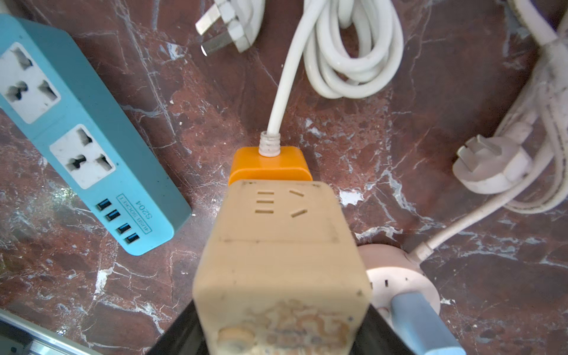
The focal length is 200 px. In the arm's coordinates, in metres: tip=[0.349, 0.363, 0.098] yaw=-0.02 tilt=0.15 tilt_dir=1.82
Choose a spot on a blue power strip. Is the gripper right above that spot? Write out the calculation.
Blue power strip: at (58, 101)
Going straight down, the gripper lands at: (282, 206)
Offset right in the picture: about -0.145 m
Offset up in the picture: about 0.080 m
Picture right, in the arm's axes = (cos(yaw), sin(yaw)) = (cos(-0.02), sin(-0.02)) = (1.000, -0.020)
Picture up, in the arm's axes = (-sin(yaw), cos(yaw)) = (0.020, 1.000)
Move = offset right * picture right + offset up * picture up = -0.145 * (1.000, -0.020) + 0.080 * (0.020, 1.000) = (-0.143, 0.083) m
New position = tip + move = (0.349, 0.363) + (-0.143, 0.083) = (0.206, 0.446) m
Length of the move = sqrt((-0.143)^2 + 0.083^2) = 0.165 m
Lined up (within 0.02 m)? 0.165 >= 0.02, so no
